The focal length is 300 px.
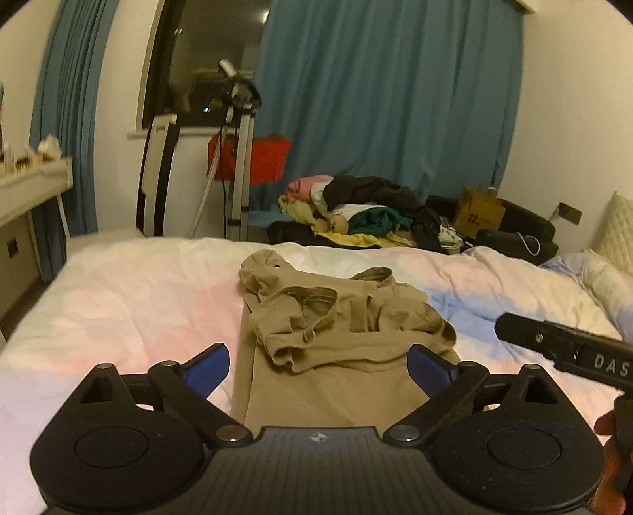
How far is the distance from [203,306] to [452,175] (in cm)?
181.5

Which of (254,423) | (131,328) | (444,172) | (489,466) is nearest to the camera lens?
(489,466)

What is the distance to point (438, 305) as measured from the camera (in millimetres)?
525

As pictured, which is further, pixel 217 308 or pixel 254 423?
pixel 217 308

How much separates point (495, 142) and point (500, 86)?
432mm

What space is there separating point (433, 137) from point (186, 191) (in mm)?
1473

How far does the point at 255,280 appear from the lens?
405 mm

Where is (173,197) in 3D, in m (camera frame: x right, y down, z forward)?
(-0.827, -0.451, 1.493)

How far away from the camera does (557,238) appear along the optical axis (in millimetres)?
1344

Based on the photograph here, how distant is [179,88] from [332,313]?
5.709 feet

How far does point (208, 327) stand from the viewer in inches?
14.74

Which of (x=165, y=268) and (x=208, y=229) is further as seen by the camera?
(x=208, y=229)

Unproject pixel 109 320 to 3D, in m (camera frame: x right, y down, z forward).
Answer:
(-0.290, 0.061, 0.331)

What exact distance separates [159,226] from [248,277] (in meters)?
0.838

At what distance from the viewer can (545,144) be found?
1.347 meters

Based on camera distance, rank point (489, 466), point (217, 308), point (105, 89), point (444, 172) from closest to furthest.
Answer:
point (489, 466) → point (217, 308) → point (105, 89) → point (444, 172)

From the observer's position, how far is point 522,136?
1.522 metres

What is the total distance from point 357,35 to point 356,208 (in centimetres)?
103.7

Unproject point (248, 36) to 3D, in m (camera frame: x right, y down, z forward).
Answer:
(-0.406, -1.405, 1.260)

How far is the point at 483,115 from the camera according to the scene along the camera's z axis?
1.529 m

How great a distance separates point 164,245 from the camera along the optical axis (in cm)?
52.2

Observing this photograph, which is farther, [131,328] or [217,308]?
[217,308]

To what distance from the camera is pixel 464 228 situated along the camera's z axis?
5.383ft
